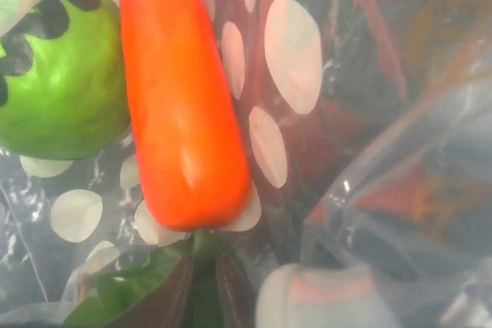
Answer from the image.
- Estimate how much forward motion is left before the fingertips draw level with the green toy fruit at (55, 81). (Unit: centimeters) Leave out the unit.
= 5.4
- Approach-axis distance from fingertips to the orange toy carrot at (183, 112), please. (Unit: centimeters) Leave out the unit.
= 4.5
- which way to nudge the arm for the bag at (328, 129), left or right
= right
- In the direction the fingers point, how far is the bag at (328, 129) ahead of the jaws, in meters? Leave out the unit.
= 0.073
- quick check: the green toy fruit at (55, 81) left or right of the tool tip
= left
